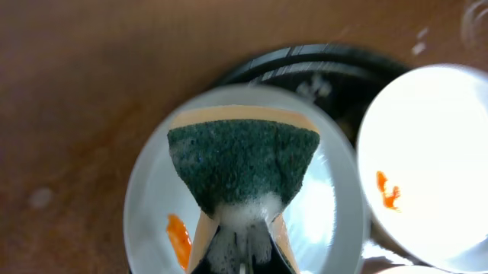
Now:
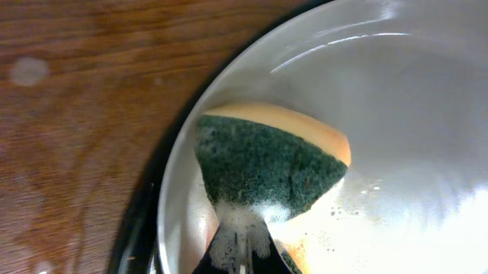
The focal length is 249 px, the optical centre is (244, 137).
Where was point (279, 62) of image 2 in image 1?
hidden
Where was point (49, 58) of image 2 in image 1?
[51, 183]
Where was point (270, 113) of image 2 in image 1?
moved
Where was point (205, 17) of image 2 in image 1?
[136, 124]
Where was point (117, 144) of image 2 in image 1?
[107, 219]
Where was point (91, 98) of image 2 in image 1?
[83, 197]
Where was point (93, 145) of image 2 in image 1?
[92, 225]
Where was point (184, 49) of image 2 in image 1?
[130, 147]
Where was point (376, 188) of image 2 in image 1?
hidden
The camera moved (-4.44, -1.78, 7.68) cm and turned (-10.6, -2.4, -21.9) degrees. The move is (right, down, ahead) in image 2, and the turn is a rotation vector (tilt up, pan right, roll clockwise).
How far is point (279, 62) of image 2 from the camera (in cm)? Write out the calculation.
In image 1: hidden, so can't triangulate
Depth by eye ≈ 12.6 cm
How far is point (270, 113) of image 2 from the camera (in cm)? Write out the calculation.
In image 1: it moved, so can't triangulate
Depth by eye ≈ 9.9 cm
